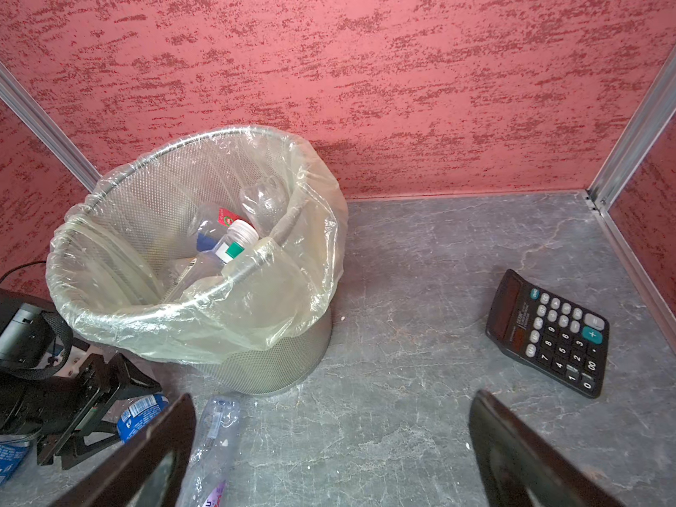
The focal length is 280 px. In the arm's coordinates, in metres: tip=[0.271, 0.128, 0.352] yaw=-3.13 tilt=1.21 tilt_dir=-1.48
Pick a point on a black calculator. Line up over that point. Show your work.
Black calculator: at (546, 331)
Where the gripper would land: (388, 496)
Error right in the picture ~ 0.241 m
Error up in the picture ~ 0.163 m
Picture right, in the arm's axes = (cos(yaw), sin(yaw)) = (cos(-3.13), sin(-3.13)) = (-1.000, -0.012)
Picture up, in the arm's axes = (-sin(yaw), cos(yaw)) = (0.012, -1.000)
Move = error right * picture right + error up * picture up = 0.241 * (-1.000, -0.012) + 0.163 * (0.012, -1.000) = (-0.239, -0.166) m
Target = tip + move = (0.271, 0.128) + (-0.239, -0.166) = (0.032, -0.038) m
Length of the move = sqrt((-0.239)**2 + (-0.166)**2) = 0.291 m
Lined up to begin with (within 0.02 m)? 0.291 >= 0.02, so no
